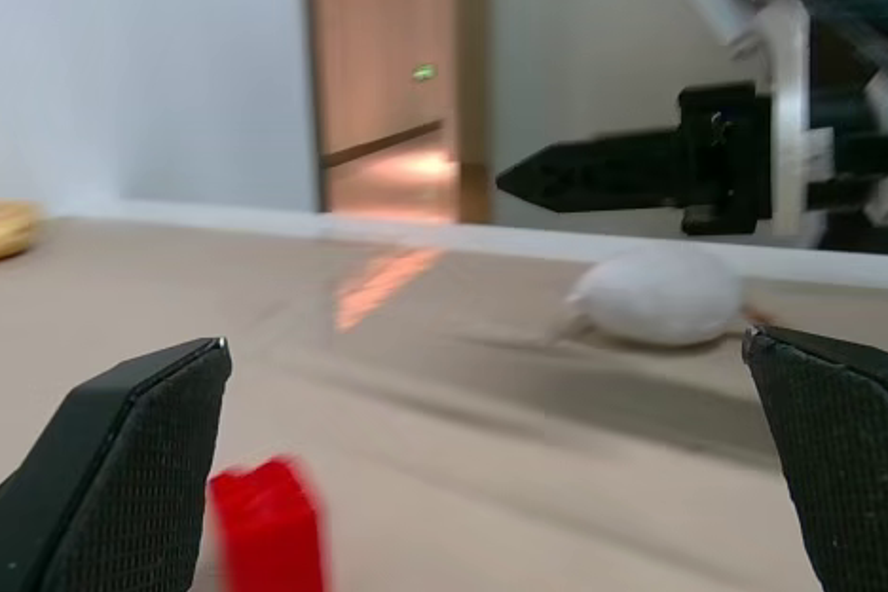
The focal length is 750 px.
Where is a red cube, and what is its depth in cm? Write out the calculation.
Position in the image: (264, 509)
Edges: (221, 549), (319, 536)
Size in pixels = sqrt((319 - 221)**2 + (549 - 536)**2) = 99 px
True size ~ 2.9 cm
Distance = focal length * true size / size in pixels = 750 * 2.9 / 99 = 22.0 cm
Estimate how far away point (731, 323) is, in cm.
41.6
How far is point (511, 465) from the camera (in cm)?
30.7
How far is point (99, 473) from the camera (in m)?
0.066
